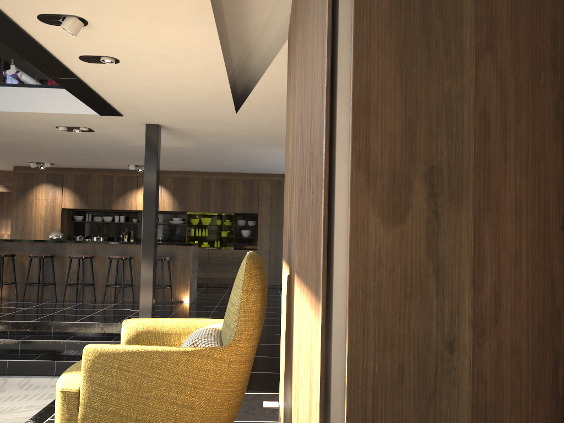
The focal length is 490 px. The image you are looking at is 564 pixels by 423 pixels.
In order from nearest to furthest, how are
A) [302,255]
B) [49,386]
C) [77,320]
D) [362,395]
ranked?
[362,395] < [302,255] < [49,386] < [77,320]

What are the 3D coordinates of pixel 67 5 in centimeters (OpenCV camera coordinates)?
(-143, -142, 326)

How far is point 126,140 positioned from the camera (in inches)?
313

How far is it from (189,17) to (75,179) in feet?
29.9

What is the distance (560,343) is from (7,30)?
4.06m

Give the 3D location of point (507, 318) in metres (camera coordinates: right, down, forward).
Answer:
(0.55, 0.24, 1.18)

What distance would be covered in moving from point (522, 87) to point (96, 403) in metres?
2.07

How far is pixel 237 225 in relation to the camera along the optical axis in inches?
471

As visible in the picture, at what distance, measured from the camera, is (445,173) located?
119 centimetres

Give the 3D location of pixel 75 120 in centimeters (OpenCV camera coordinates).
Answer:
(-281, -132, 663)

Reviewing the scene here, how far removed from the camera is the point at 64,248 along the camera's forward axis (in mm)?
8559

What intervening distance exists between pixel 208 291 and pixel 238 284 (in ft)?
27.1

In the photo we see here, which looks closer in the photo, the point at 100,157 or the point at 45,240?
the point at 45,240

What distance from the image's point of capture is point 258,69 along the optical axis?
211 inches

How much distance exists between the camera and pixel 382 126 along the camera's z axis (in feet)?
3.90

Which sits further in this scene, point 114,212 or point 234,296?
point 114,212

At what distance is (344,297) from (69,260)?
8333 mm

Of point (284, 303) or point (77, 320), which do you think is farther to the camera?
point (77, 320)

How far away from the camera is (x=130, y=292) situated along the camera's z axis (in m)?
8.57

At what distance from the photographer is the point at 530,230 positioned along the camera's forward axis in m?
1.19

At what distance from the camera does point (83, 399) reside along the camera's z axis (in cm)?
218

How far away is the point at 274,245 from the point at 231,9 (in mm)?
7989

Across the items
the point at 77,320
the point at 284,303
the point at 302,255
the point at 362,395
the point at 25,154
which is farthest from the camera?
the point at 25,154
